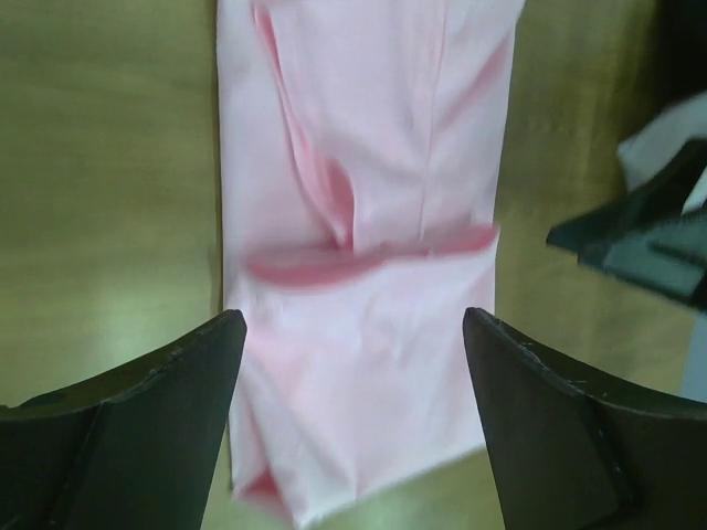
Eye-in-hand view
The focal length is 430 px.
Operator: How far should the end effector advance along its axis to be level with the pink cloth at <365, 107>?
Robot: roughly 15.9 centimeters
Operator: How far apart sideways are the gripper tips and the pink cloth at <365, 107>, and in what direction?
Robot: 0.9 centimeters right
